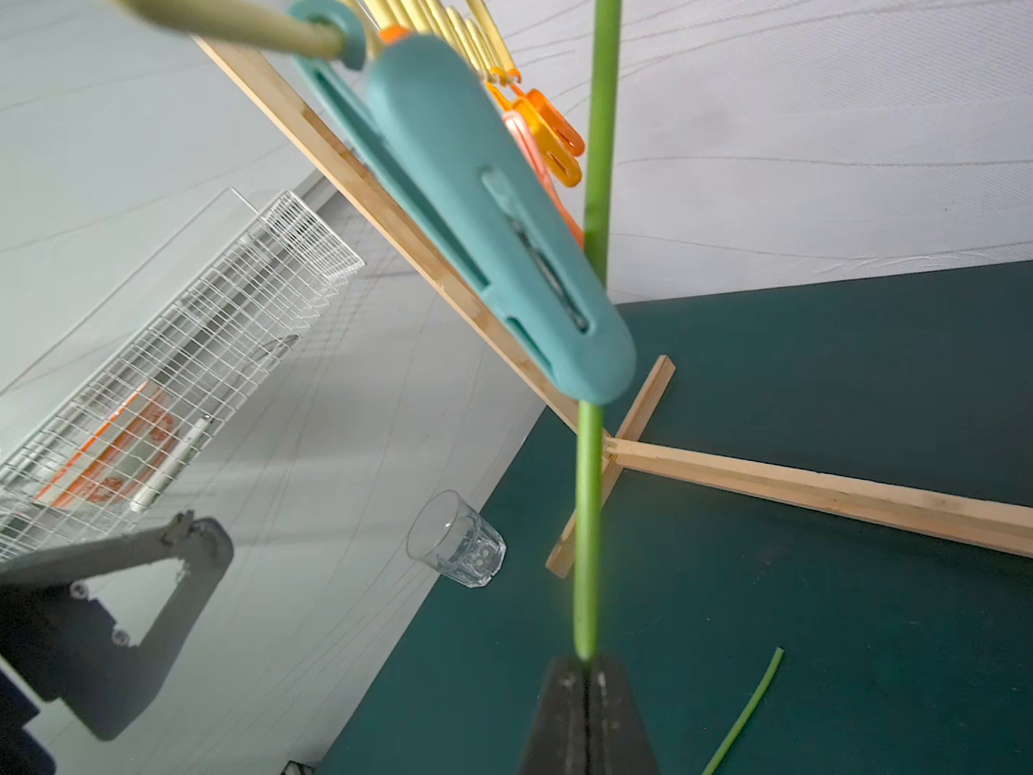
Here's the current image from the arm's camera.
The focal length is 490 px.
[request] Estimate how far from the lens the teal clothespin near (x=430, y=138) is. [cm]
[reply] Estimated at 6.3 centimetres.
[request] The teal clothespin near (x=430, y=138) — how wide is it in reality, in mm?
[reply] Roughly 17 millimetres.
